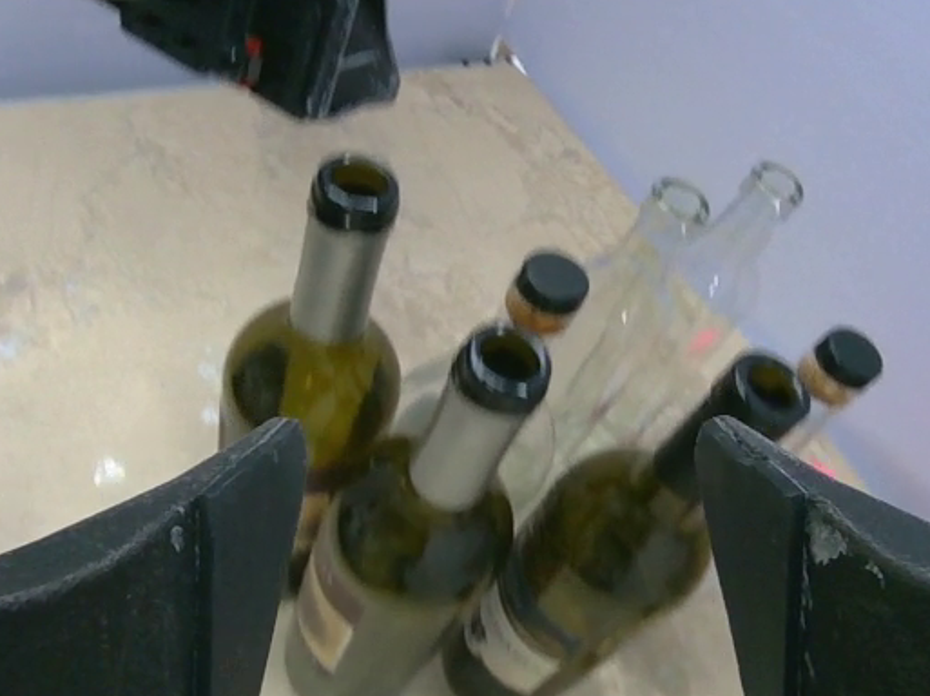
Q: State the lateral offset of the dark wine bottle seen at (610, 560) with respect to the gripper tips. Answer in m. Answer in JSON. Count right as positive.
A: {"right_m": 0.041}
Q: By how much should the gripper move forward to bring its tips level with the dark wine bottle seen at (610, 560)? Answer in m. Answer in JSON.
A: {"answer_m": 0.048}
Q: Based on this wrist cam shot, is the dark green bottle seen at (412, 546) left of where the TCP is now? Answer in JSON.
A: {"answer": true}
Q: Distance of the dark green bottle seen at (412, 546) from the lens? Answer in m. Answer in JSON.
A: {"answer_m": 0.282}
